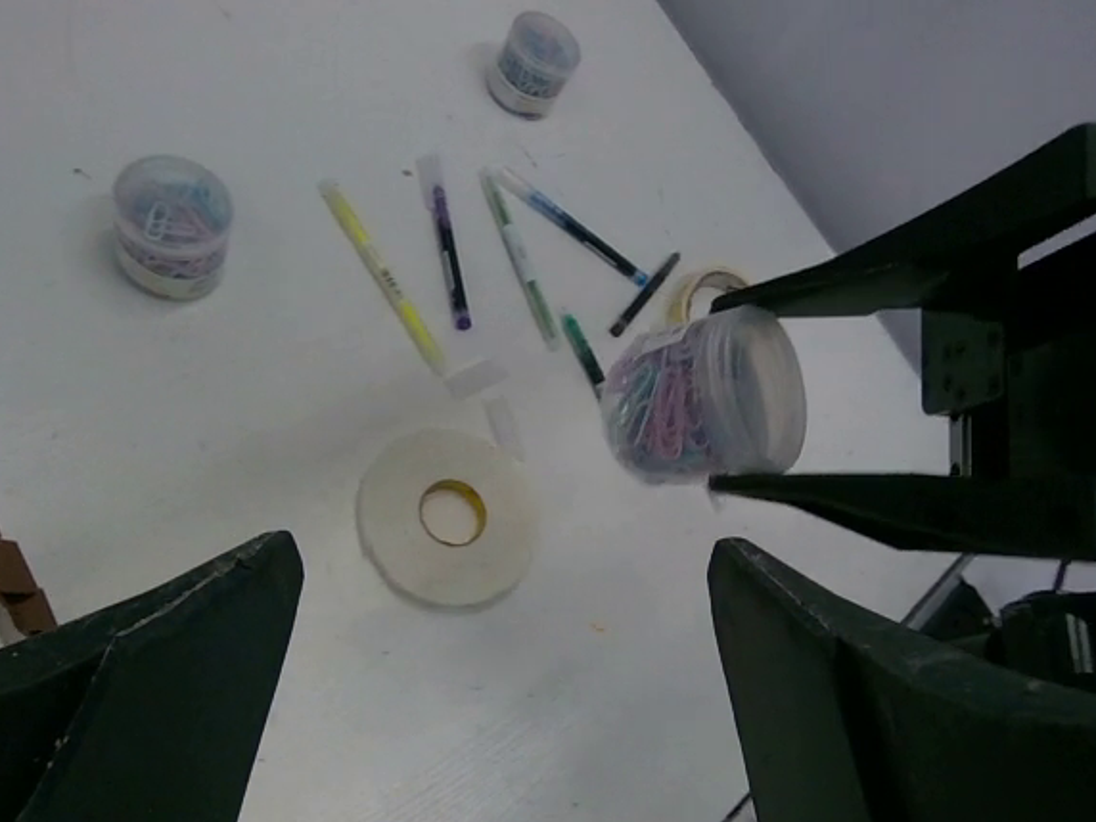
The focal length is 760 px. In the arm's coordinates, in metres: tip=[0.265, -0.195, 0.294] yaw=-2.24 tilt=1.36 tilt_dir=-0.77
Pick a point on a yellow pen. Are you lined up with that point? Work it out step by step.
Yellow pen: pixel (336, 200)
Going straight down, the gripper lands at: (278, 717)
Offset right in the image ≈ -0.014 m, ignoring height (the point only appears right of the landing spot because of the viewpoint)
Offset up in the image ≈ 0.327 m
Image right, in the arm's axes = (cos(yaw), sin(yaw)) = (cos(-2.24), sin(-2.24)) = (-0.620, -0.784)
Image up, in the arm's axes = (-sin(yaw), cos(yaw)) = (0.784, -0.620)
Move = offset right × image right + offset up × image up = -0.014 × (-0.620, -0.784) + 0.327 × (0.784, -0.620) = (0.265, -0.192) m
New position = tip + move = (0.265, -0.195) + (0.265, -0.192) = (0.530, -0.387) m
Distance to move = √(0.265² + (-0.192)²) = 0.327 m
Lined up (within 0.02 m)? 0.327 ≥ 0.02, so no
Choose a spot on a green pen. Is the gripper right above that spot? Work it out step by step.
Green pen: pixel (518, 257)
Going straight down, the gripper lands at: (278, 717)
Offset right in the image ≈ 0.120 m
Offset up in the image ≈ 0.328 m
Image right, in the arm's axes = (cos(yaw), sin(yaw)) = (cos(-2.24), sin(-2.24)) = (-0.620, -0.784)
Image up, in the arm's axes = (-sin(yaw), cos(yaw)) = (0.784, -0.620)
Move = offset right × image right + offset up × image up = 0.120 × (-0.620, -0.784) + 0.328 × (0.784, -0.620) = (0.183, -0.297) m
New position = tip + move = (0.265, -0.195) + (0.183, -0.297) = (0.448, -0.492) m
Distance to move = √(0.183² + (-0.297)²) = 0.349 m
Lined up (within 0.02 m)? 0.349 ≥ 0.02, so no
